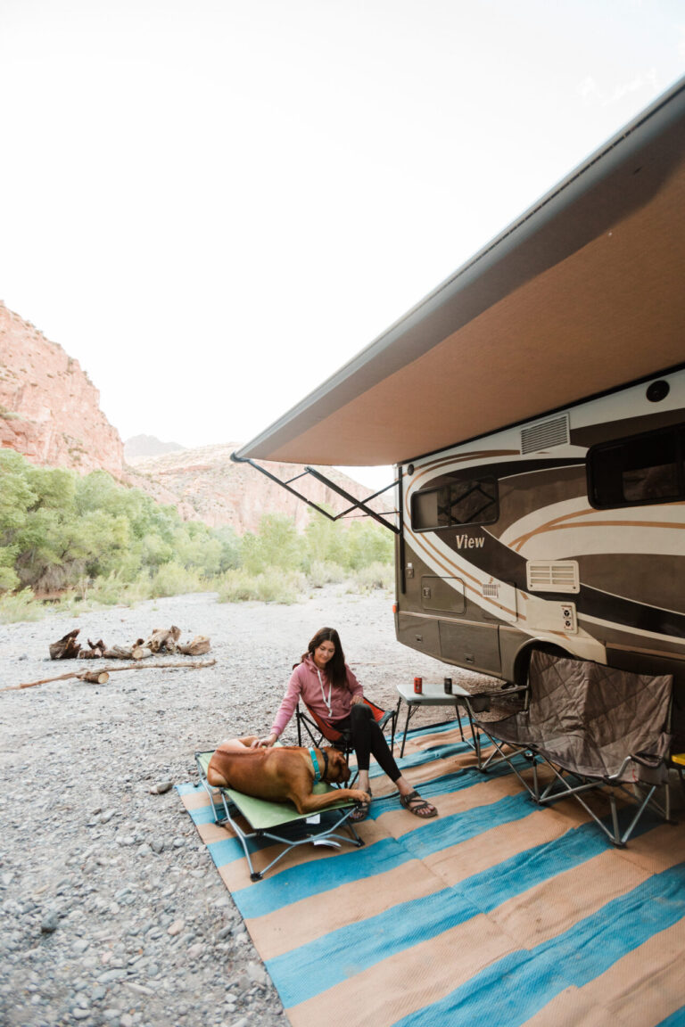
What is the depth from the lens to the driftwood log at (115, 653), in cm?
607.4
